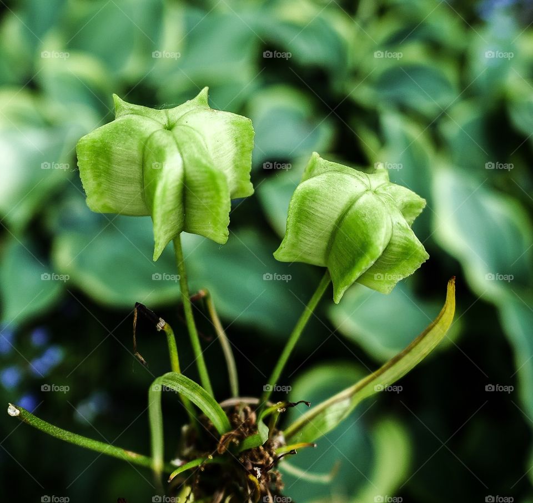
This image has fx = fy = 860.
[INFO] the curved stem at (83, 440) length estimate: 2.5 centimeters.
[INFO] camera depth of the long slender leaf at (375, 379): 13.5 centimeters.
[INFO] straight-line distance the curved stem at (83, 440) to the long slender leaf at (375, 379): 4.6 centimeters.
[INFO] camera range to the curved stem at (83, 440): 12.1 centimeters.
